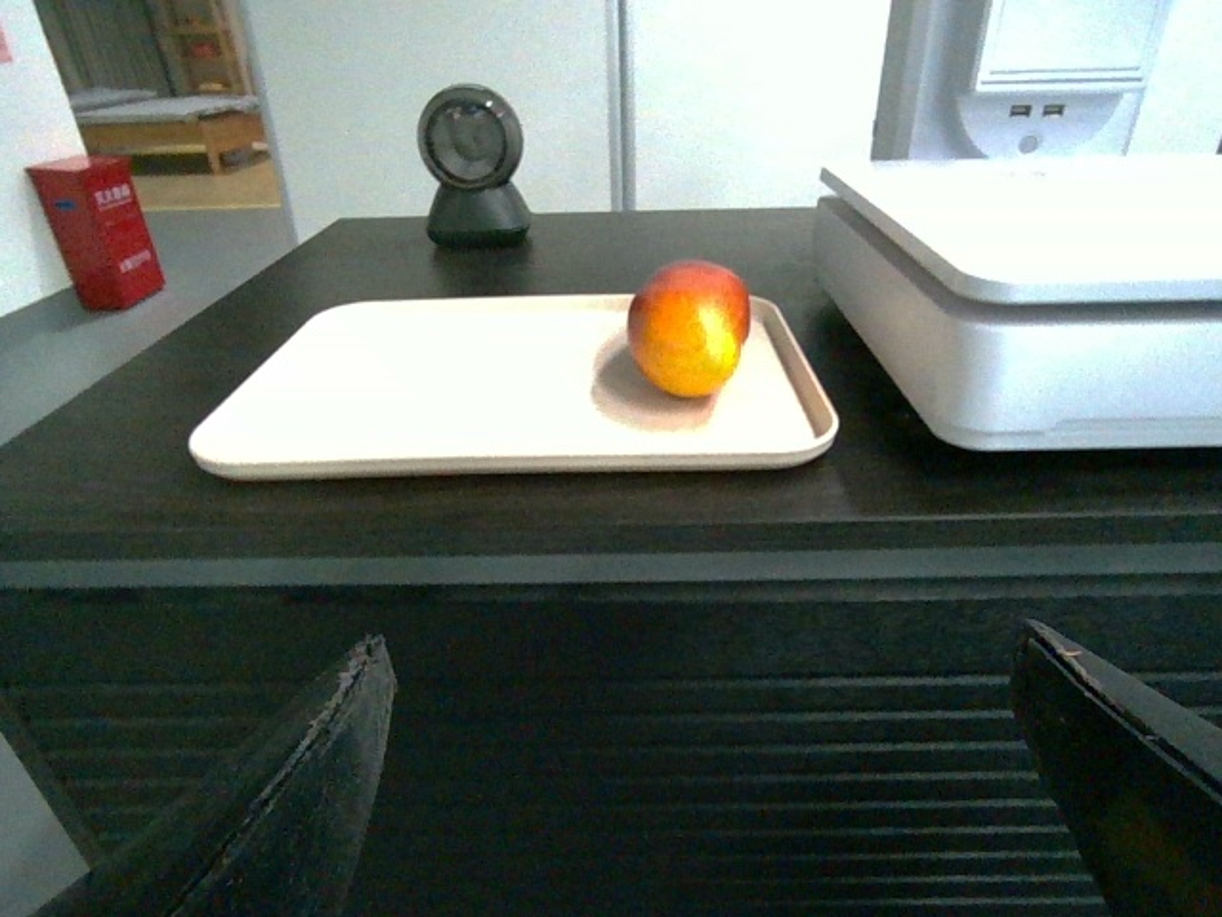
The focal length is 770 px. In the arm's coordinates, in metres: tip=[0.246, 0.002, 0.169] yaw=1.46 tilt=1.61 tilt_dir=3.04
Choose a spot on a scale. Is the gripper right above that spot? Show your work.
Scale: at (1032, 325)
Where the gripper would land: below the picture
Gap right in the picture ≈ 0.147 m
Gap up in the picture ≈ 0.211 m
Picture right, in the arm's axes = (cos(yaw), sin(yaw)) = (cos(1.46), sin(1.46)) = (0.111, 0.994)
Picture up, in the arm's axes = (-sin(yaw), cos(yaw)) = (-0.994, 0.111)
Move = gap right · picture right + gap up · picture up = 0.147 · (0.111, 0.994) + 0.211 · (-0.994, 0.111) = (-0.193, 0.170) m
Goal = tip + move = (0.246, 0.002) + (-0.193, 0.170) = (0.053, 0.172) m
Length of the move = √((-0.193)² + 0.170²) = 0.257 m
Lined up (within 0.02 m)? 0.257 ≥ 0.02, so no
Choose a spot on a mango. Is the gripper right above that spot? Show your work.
Mango: at (688, 327)
Where the gripper would land: below the picture
Gap right in the picture ≈ 0.019 m
Gap up in the picture ≈ 0.287 m
Picture right, in the arm's axes = (cos(yaw), sin(yaw)) = (cos(1.46), sin(1.46)) = (0.111, 0.994)
Picture up, in the arm's axes = (-sin(yaw), cos(yaw)) = (-0.994, 0.111)
Move = gap right · picture right + gap up · picture up = 0.019 · (0.111, 0.994) + 0.287 · (-0.994, 0.111) = (-0.283, 0.051) m
Goal = tip + move = (0.246, 0.002) + (-0.283, 0.051) = (-0.037, 0.053) m
Length of the move = √((-0.283)² + 0.051²) = 0.288 m
Lined up (within 0.02 m)? 0.288 ≥ 0.02, so no
